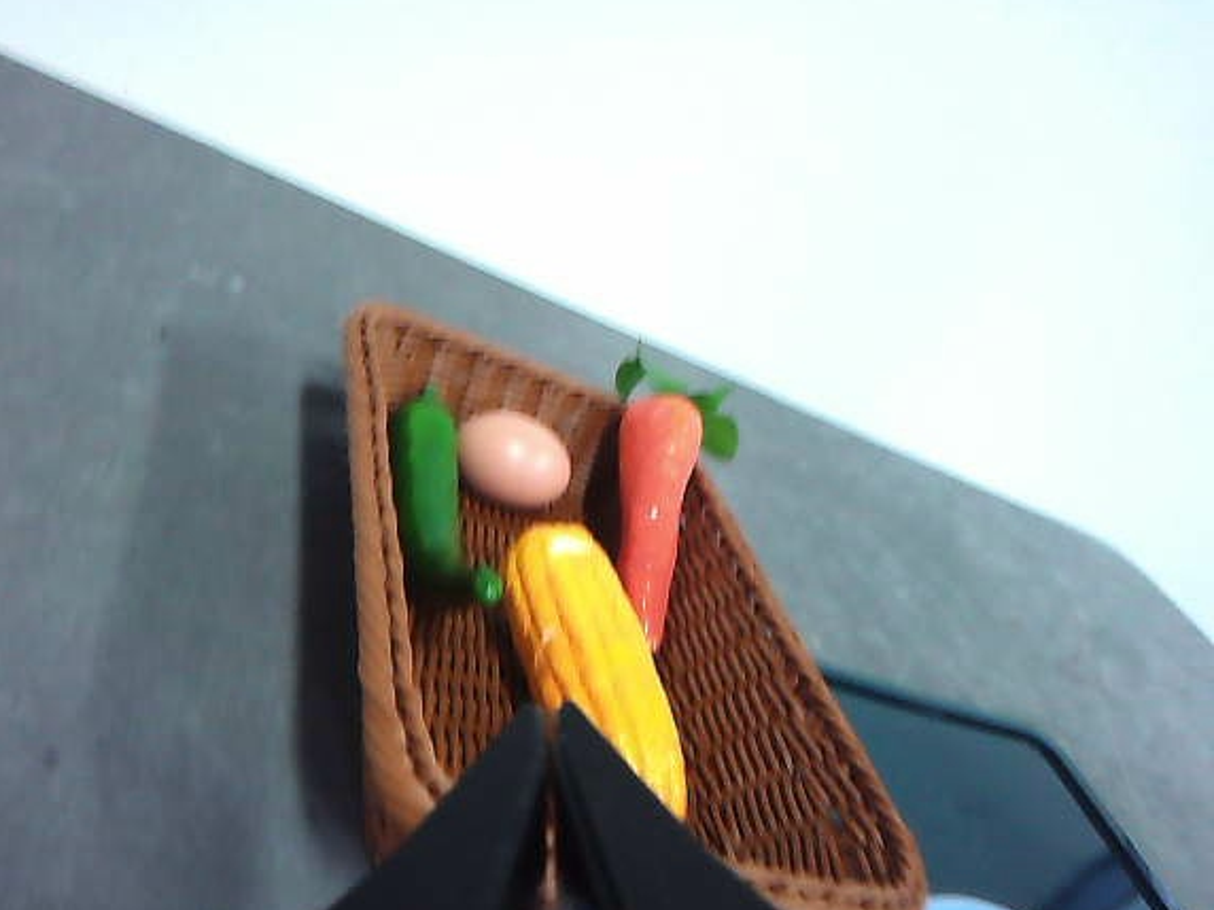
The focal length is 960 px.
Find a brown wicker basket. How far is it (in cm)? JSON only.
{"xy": [775, 813], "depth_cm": 35.4}
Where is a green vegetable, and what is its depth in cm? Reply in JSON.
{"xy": [427, 486], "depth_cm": 38.8}
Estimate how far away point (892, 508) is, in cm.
82.3
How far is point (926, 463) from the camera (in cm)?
100.8
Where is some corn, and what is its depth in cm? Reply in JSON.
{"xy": [595, 650], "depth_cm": 33.4}
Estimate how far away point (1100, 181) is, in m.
0.853
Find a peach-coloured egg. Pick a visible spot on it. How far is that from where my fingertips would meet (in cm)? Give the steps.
Where the fingertips would meet: pixel (558, 728), depth: about 12.3 cm
Peach-coloured egg: pixel (514, 461), depth: about 44.5 cm
Ahead = object depth - fingertip depth = 44.5 - 12.3 = 32.2 cm
Right of the fingertips: about -1.8 cm
Down from the fingertips: about -4.6 cm
Straight-line distance = sqrt(ahead^2 + right^2 + down^2) = sqrt(32.2^2 + (-1.8)^2 + (-4.6)^2) = 32.6 cm
